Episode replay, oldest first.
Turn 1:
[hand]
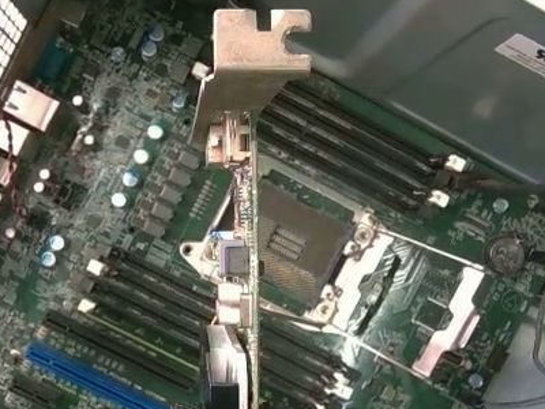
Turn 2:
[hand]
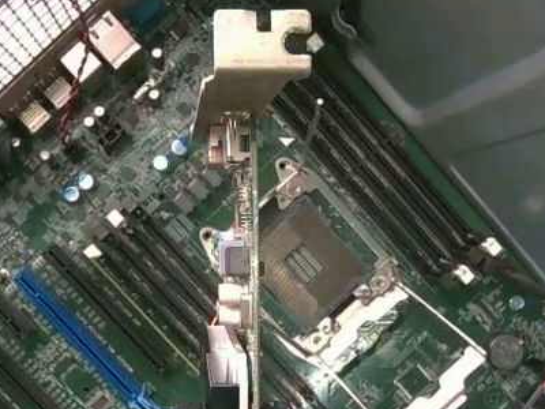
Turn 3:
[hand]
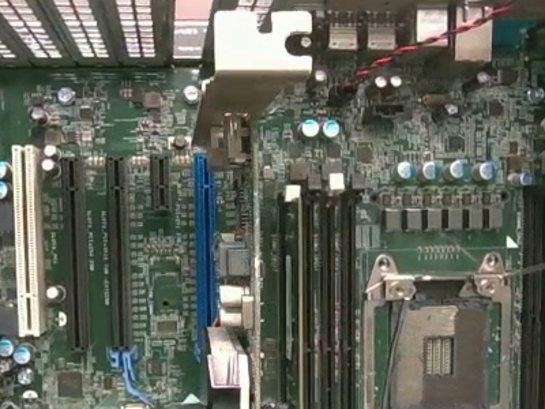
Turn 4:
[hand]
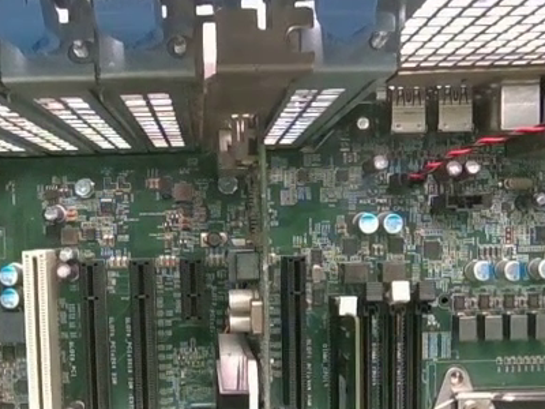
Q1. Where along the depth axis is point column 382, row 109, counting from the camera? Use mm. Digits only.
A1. 219

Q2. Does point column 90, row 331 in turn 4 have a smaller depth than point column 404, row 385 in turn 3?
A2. Yes

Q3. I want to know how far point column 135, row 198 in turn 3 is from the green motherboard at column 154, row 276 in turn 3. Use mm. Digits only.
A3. 38

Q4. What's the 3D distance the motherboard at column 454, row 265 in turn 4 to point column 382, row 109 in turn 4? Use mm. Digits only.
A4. 70

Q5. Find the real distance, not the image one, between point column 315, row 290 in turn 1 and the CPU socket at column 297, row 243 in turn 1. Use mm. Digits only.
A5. 28

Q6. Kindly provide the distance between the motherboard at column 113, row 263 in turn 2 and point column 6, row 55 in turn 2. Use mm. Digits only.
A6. 111

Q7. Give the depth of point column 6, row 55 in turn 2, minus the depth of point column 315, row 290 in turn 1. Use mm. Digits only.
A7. -77

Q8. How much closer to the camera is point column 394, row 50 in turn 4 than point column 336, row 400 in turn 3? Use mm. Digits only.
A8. 144

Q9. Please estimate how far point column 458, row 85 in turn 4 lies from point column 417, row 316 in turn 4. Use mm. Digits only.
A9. 89

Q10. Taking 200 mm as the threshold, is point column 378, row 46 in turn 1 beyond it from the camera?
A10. Yes

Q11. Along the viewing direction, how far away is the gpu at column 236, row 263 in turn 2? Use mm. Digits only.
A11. 155

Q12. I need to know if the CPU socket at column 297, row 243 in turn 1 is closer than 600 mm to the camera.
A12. Yes

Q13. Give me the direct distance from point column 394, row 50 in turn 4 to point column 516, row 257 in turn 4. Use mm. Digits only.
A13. 147

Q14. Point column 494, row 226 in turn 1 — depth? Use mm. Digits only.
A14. 320

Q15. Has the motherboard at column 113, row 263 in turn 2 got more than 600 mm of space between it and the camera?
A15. No

